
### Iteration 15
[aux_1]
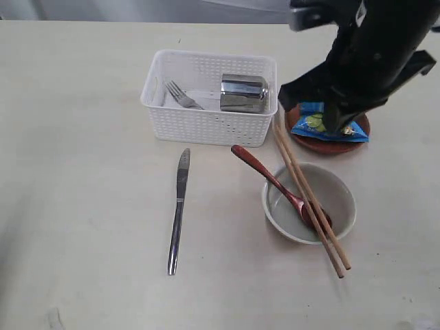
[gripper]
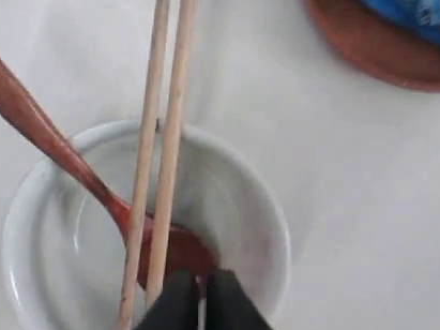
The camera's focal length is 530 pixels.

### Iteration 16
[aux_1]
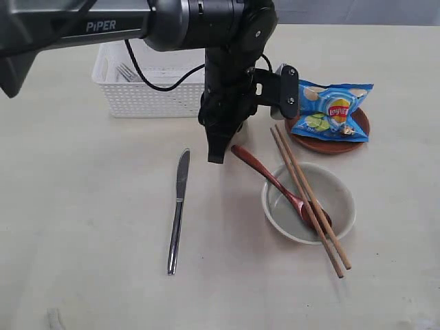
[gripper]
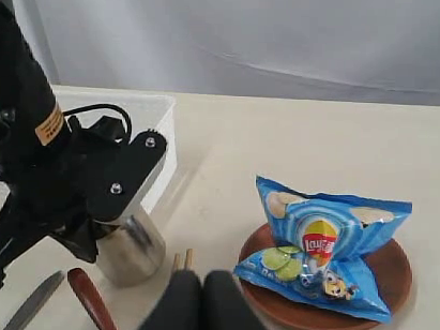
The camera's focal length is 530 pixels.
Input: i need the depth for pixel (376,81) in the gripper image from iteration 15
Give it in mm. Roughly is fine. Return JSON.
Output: {"result_mm": 272}
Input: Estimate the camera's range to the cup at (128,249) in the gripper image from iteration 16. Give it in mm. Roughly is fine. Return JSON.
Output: {"result_mm": 464}
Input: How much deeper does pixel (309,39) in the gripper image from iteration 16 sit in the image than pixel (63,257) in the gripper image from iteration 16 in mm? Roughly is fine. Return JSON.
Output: {"result_mm": 447}
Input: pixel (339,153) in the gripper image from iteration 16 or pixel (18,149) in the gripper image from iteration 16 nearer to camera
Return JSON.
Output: {"result": "pixel (18,149) in the gripper image from iteration 16"}
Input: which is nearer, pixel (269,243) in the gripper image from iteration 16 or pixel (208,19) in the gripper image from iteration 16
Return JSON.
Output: {"result": "pixel (269,243) in the gripper image from iteration 16"}
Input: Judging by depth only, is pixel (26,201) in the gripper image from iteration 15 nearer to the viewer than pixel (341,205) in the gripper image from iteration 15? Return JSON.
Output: {"result": true}
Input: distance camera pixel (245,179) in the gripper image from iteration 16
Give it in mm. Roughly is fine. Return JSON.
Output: {"result_mm": 620}
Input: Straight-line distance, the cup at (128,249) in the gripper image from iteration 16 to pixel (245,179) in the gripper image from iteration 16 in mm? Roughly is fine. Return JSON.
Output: {"result_mm": 200}
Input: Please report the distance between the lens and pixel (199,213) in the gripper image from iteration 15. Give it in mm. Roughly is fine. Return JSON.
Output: {"result_mm": 275}
